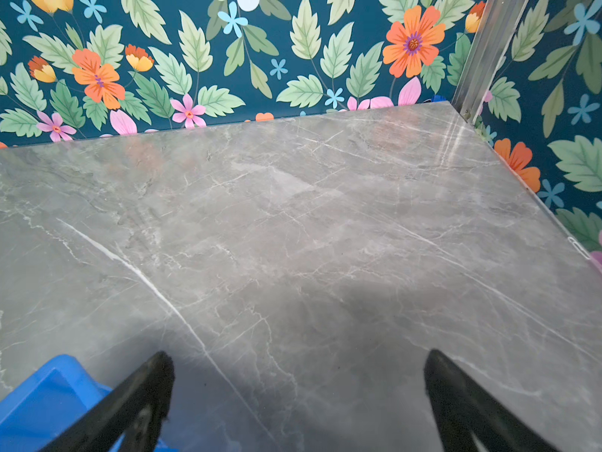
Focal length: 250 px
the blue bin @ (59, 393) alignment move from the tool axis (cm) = left 13.5, down 6.3
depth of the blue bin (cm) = 14.6
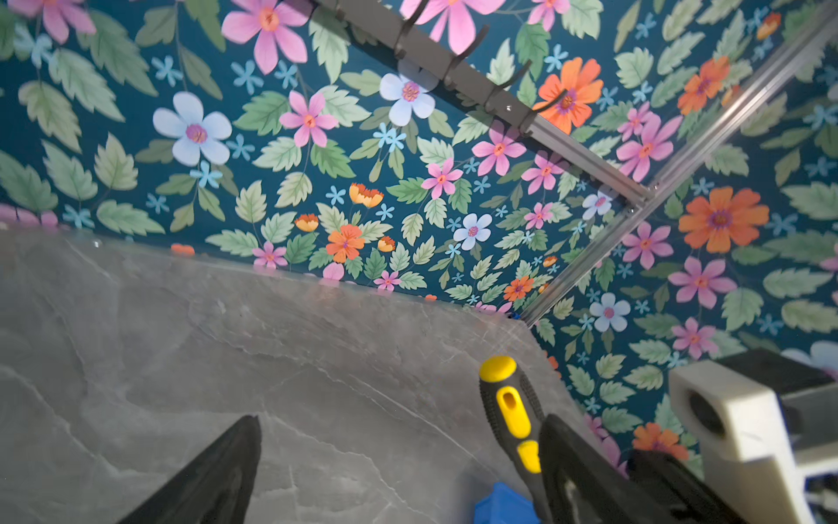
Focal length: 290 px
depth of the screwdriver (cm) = 13.5
